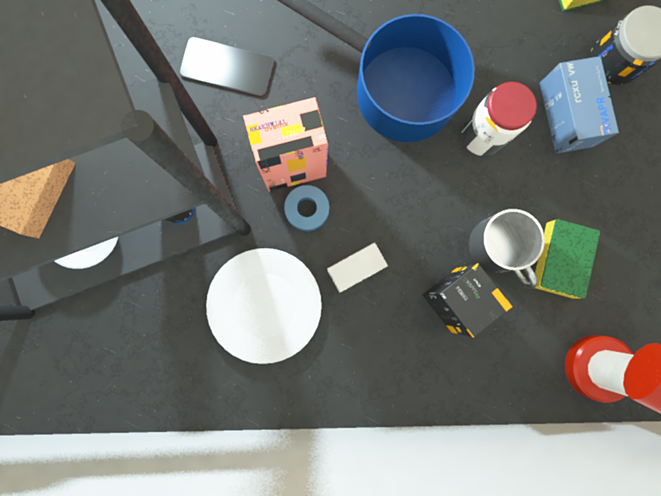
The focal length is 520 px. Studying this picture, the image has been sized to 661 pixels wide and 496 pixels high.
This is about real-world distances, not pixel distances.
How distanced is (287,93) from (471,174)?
33.2 cm

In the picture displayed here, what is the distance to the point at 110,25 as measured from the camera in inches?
33.96

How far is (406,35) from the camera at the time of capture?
82.9cm

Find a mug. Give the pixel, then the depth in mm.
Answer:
[508,244], 838 mm

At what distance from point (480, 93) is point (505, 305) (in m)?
0.372

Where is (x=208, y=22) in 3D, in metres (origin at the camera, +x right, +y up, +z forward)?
(-0.203, 0.376, 0.867)

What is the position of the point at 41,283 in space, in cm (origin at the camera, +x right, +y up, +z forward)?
(-44.8, -5.4, 80.6)

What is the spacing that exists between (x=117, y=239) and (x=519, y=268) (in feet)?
2.015

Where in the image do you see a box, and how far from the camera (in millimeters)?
(288, 144), 663 millimeters

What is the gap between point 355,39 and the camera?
769 millimetres

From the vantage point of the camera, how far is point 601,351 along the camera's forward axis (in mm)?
790

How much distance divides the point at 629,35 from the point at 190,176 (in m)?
0.707

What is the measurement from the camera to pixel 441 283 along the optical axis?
0.784 metres

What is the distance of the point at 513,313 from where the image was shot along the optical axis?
831 mm

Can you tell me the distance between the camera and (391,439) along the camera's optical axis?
73.9 cm

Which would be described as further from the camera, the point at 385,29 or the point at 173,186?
the point at 385,29

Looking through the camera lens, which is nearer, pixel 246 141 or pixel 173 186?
pixel 173 186

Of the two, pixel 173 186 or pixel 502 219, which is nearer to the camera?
pixel 173 186

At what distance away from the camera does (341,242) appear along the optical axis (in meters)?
0.836
